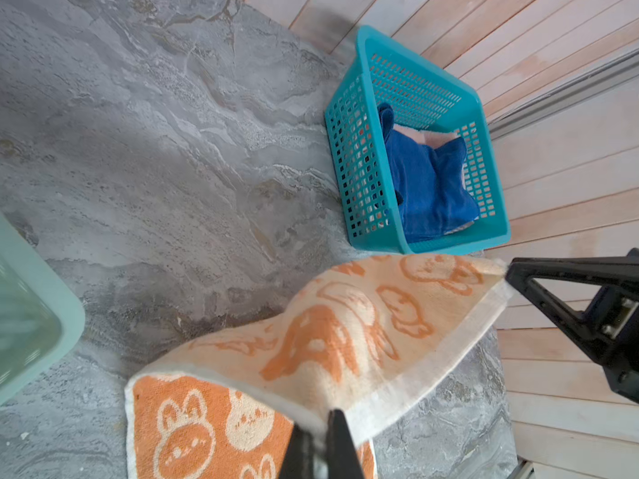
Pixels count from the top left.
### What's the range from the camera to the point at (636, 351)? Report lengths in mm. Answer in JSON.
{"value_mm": 193}

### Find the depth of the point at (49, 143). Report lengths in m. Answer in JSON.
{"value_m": 0.234}

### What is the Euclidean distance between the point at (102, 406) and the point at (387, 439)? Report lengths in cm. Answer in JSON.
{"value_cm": 33.5}

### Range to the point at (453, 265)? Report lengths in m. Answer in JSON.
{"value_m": 0.236}

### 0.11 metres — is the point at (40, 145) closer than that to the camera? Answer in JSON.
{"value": false}

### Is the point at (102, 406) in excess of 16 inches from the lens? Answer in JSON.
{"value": false}

